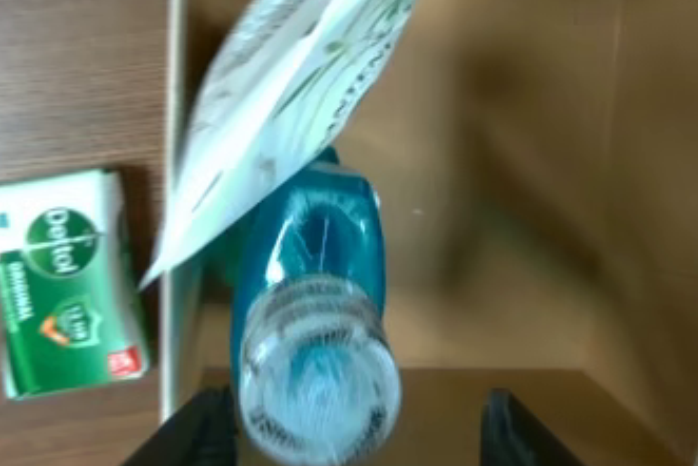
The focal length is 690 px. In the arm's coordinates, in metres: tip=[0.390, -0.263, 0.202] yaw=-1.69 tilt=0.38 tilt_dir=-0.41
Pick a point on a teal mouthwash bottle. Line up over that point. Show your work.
Teal mouthwash bottle: at (315, 370)
Spot straight below the gripper: (336, 340)
Gap right in the picture ≈ -0.004 m
Gap up in the picture ≈ -0.005 m
Picture right, in the arm's axes = (cos(yaw), sin(yaw)) = (cos(-1.69), sin(-1.69)) = (-0.119, -0.993)
Picture up, in the arm's axes = (-sin(yaw), cos(yaw)) = (0.993, -0.119)
Move = gap right · picture right + gap up · picture up = -0.004 · (-0.119, -0.993) + (-0.005) · (0.993, -0.119) = (-0.004, 0.005) m
Target = tip + move = (0.390, -0.263) + (-0.004, 0.005) = (0.386, -0.258) m
Length of the move = √((-0.004)² + 0.005²) = 0.006 m
Lined up before moving (within 0.02 m)? 0.006 < 0.02, so yes
